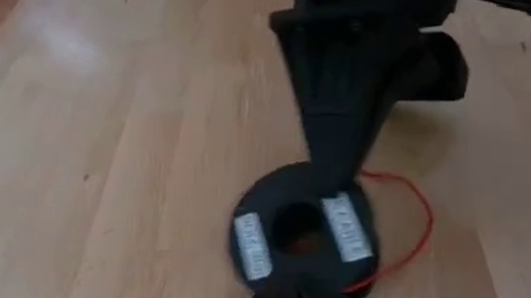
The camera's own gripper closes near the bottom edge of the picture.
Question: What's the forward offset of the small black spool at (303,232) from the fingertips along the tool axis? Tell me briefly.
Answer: Still 96 mm.

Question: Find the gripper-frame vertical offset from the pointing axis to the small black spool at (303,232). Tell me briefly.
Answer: Move the gripper 23 mm down.

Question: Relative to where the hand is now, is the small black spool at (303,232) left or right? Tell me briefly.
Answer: Right!

